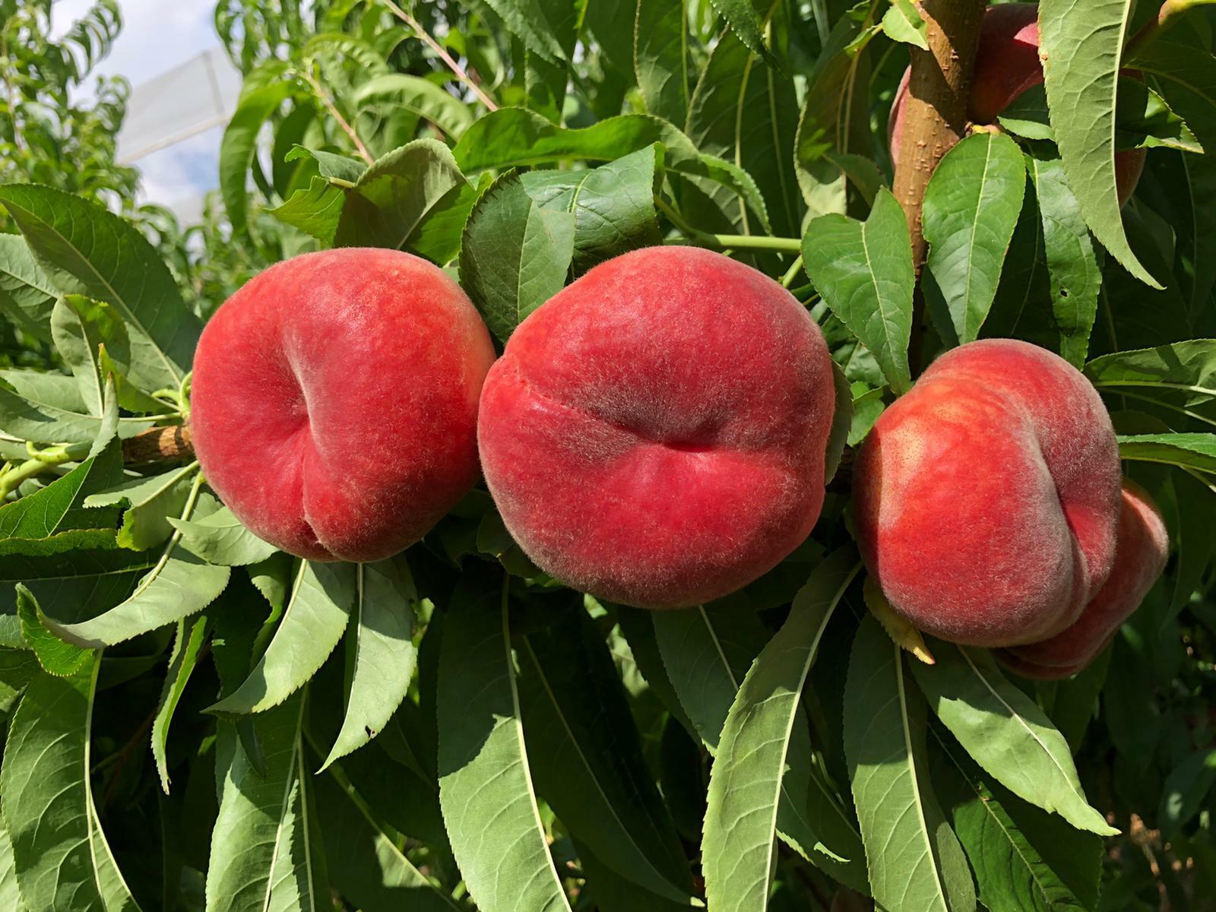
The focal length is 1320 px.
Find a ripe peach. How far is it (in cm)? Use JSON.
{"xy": [660, 427], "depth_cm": 26.5}
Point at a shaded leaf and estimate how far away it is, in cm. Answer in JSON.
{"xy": [377, 653], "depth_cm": 30.9}
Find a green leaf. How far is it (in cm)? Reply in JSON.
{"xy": [595, 757], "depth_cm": 34.4}
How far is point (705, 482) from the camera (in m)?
0.26
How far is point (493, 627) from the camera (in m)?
0.33
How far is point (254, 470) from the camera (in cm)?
29.0
